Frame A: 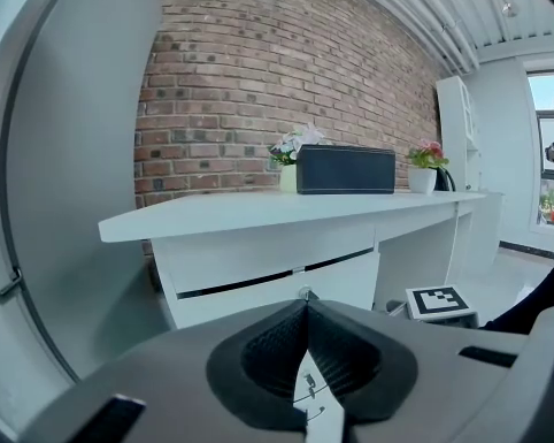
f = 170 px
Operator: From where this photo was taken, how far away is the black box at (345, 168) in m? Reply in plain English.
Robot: About 0.332 m.
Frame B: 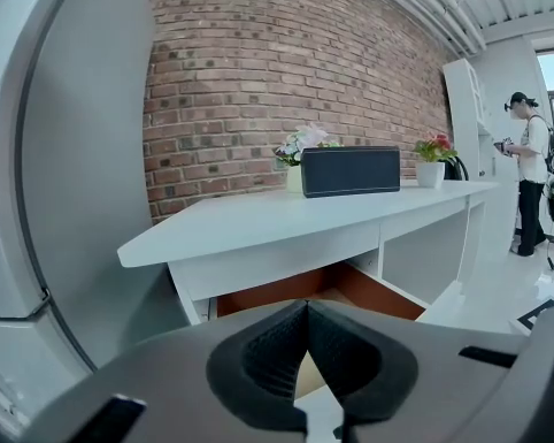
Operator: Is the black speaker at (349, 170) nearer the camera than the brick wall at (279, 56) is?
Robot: Yes
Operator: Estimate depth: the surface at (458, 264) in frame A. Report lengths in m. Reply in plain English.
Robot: About 0.697 m from the camera.
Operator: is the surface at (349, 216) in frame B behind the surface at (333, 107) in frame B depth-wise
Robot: No
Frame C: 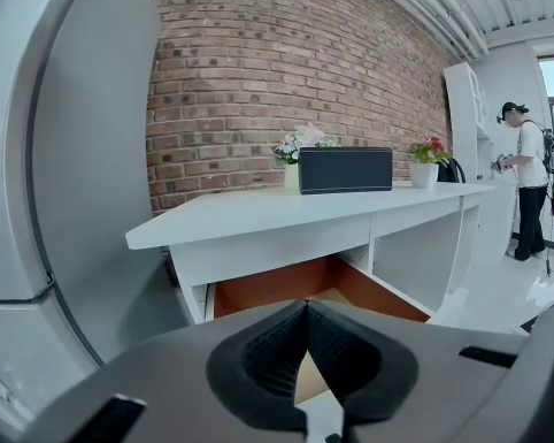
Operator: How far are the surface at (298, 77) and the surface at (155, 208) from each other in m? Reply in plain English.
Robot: approx 0.927 m
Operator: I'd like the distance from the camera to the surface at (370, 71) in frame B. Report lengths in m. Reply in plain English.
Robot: I'd estimate 0.832 m.
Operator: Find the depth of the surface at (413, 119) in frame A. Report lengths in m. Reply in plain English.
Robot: I'd say 1.130 m.
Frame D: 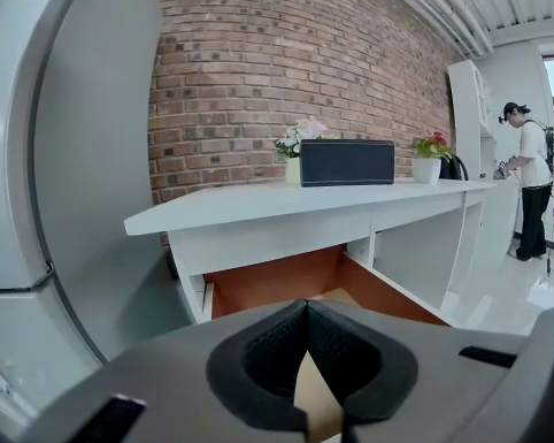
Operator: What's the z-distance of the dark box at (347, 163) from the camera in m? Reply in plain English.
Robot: 0.346 m.
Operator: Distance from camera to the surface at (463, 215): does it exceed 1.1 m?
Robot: No
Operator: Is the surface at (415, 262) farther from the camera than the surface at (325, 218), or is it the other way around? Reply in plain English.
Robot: My answer is the surface at (415, 262).
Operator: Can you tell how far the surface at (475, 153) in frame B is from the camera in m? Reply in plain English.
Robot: Looks like 0.957 m.
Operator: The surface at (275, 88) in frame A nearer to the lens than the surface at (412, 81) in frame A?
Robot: Yes
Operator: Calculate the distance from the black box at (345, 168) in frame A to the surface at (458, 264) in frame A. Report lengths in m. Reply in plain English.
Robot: Roughly 1.068 m in a straight line.
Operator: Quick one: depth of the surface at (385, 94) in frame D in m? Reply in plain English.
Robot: Roughly 0.884 m.
